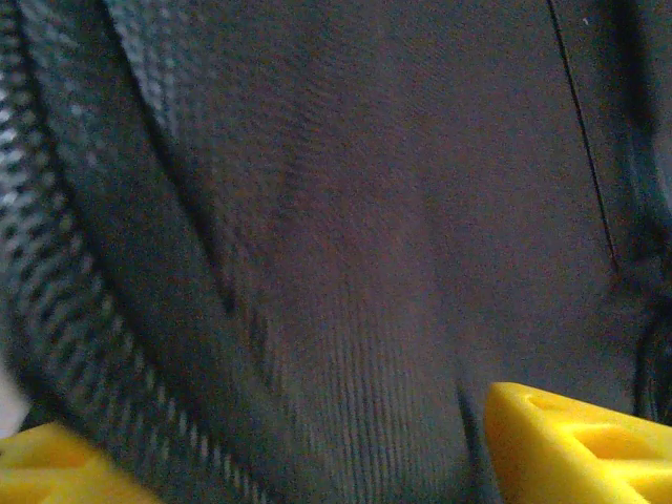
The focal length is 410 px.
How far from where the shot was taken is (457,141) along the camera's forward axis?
119 millimetres

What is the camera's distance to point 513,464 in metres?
0.08

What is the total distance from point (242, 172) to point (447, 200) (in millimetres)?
69

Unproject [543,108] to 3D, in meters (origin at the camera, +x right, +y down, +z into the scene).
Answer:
(0.075, -0.052, 0.149)

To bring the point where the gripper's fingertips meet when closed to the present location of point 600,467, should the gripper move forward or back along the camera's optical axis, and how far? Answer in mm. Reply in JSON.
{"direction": "back", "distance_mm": 35}

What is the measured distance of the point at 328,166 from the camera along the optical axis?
8.1 centimetres

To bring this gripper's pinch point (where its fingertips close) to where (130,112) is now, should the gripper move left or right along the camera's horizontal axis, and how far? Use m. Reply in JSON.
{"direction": "left", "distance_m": 0.028}

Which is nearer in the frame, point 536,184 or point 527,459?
point 527,459

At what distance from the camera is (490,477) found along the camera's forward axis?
0.10 metres

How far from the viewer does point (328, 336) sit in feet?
0.24

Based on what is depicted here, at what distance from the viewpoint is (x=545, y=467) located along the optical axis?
6.8cm

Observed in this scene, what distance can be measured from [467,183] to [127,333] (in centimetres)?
9.8

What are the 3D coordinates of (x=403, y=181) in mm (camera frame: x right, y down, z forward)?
(16, -17, 101)

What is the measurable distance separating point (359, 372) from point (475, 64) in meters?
0.10

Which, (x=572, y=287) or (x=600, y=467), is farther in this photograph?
(x=572, y=287)

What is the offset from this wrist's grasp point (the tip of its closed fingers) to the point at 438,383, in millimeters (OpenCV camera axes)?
(22, -5, 0)

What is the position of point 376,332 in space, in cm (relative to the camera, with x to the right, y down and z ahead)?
(0.8, 1.6, 8.2)

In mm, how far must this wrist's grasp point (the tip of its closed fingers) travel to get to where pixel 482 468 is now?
37

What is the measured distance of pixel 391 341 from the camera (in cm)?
8.4

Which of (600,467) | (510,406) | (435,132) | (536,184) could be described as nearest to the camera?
(600,467)

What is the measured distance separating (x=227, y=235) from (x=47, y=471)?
4.4 cm

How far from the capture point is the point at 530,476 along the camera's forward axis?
74 mm

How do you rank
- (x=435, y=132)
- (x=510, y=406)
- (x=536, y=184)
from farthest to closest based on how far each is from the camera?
(x=536, y=184) > (x=435, y=132) > (x=510, y=406)

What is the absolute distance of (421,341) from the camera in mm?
93

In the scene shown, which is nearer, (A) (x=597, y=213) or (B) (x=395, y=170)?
(B) (x=395, y=170)

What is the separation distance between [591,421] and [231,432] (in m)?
0.06

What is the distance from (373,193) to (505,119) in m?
0.07
